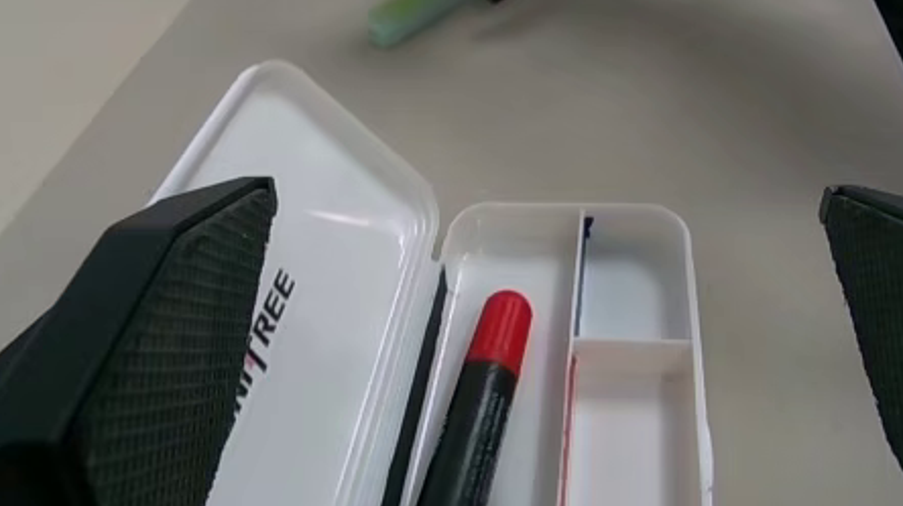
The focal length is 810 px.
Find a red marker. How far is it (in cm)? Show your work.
Pixel: (462, 458)
Endpoints: (431, 463), (492, 478)
Span in pixels = √((492 − 431)² + (478 − 463)²) = 63 px
Physical span ≈ 1.8 cm
Distance from the camera = focal length × physical span ÷ span in pixels = 810 × 1.8 ÷ 63 = 23.1 cm
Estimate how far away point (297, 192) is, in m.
0.25
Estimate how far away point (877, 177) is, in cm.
31.7
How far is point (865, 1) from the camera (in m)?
0.43
